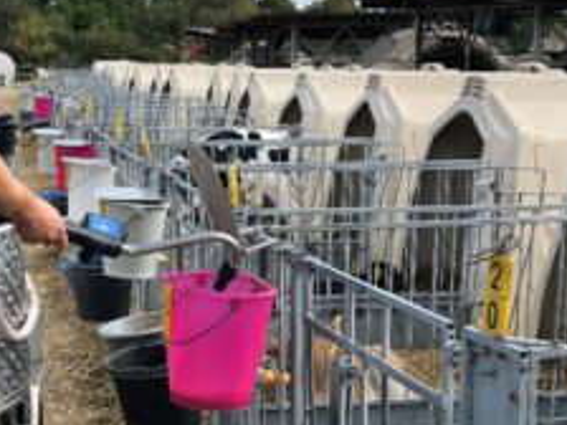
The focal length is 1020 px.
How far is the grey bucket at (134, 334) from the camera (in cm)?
498.0
